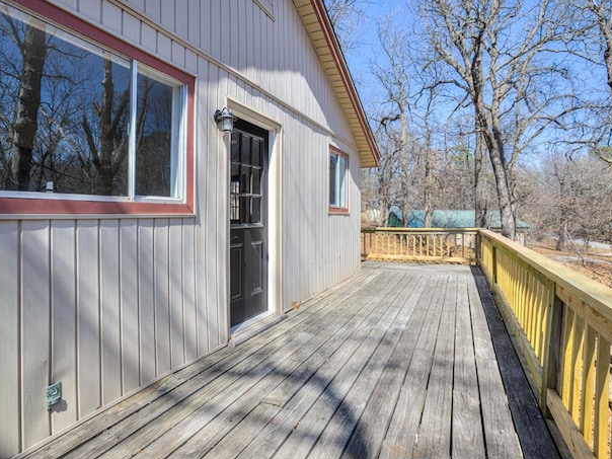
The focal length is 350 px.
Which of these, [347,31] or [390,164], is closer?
[347,31]

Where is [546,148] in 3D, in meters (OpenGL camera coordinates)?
(6.82, 2.30, -10.04)

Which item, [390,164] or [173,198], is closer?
[173,198]

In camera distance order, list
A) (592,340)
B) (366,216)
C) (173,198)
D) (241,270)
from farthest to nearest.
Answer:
(366,216), (241,270), (173,198), (592,340)

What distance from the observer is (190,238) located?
8.85 ft

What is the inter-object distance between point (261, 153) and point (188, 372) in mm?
2315

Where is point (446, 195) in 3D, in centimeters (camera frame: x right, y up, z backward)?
(673, 166, -1693)

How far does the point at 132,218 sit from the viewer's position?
2.19 metres

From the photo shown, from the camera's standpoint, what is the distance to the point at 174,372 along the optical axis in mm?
2514

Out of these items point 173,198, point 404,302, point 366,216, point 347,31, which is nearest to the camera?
point 173,198

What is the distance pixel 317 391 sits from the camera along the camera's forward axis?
7.47ft

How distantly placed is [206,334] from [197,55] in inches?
87.4

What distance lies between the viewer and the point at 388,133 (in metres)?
15.8

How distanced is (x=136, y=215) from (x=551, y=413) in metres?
2.68

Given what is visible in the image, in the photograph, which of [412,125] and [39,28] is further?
[412,125]

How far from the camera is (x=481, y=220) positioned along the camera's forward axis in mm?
12288

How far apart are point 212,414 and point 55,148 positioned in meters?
1.69

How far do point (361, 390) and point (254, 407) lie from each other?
70 centimetres

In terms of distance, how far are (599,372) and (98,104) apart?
281cm

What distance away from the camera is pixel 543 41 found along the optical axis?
8290mm

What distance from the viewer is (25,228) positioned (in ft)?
5.40

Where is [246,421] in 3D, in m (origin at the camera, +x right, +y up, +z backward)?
(-0.33, -1.06, -1.94)

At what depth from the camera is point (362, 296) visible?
5002 mm
